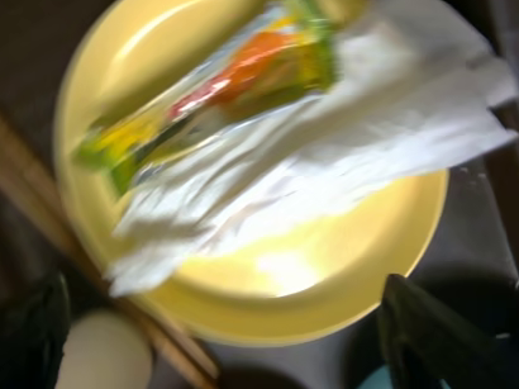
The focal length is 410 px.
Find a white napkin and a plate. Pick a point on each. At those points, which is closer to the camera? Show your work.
White napkin: at (401, 123), depth ≈ 15.5 cm
Plate: at (275, 294), depth ≈ 22.2 cm
Depths: 15.5 < 22.2
Answer: white napkin
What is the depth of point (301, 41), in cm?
17.7
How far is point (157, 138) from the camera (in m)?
0.211
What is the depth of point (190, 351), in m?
0.246
